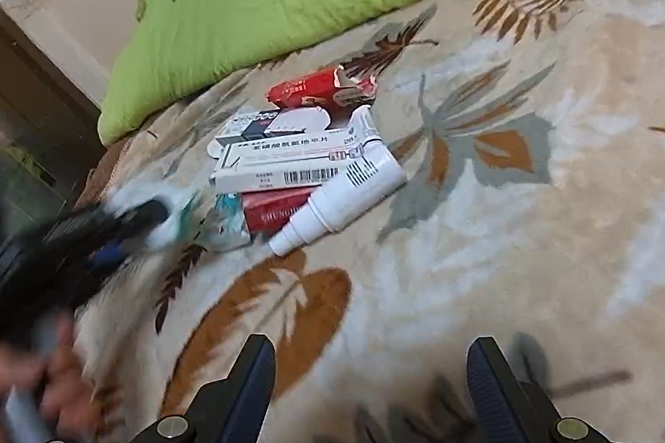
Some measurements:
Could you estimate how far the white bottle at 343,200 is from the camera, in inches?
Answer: about 10.3 inches
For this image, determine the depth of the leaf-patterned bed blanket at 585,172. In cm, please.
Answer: about 20.0 centimetres
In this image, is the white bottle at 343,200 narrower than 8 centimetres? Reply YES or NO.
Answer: YES
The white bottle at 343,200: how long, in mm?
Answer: about 102 millimetres
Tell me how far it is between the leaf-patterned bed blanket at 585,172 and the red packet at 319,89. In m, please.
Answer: about 0.211 metres
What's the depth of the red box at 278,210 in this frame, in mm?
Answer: about 286 millimetres
